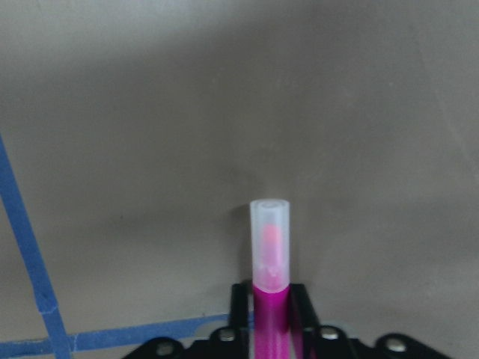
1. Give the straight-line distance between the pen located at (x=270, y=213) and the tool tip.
1.8 in
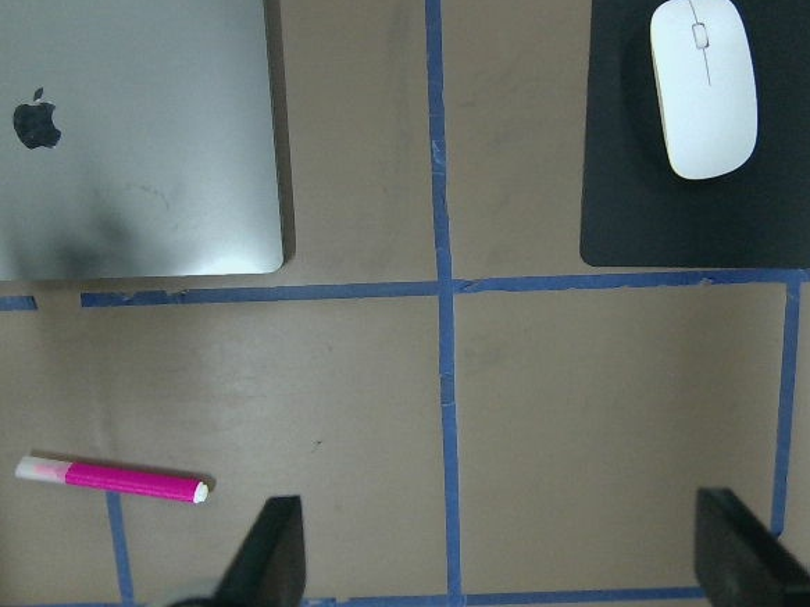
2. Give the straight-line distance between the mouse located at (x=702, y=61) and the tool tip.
13.0 in
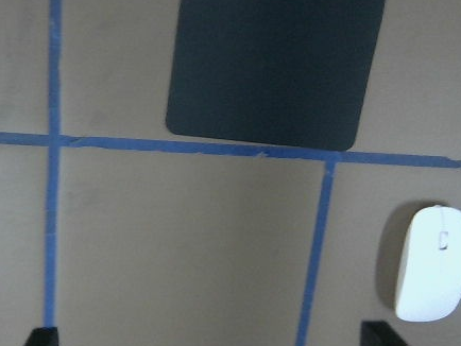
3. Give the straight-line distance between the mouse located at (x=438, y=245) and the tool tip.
13.6 in
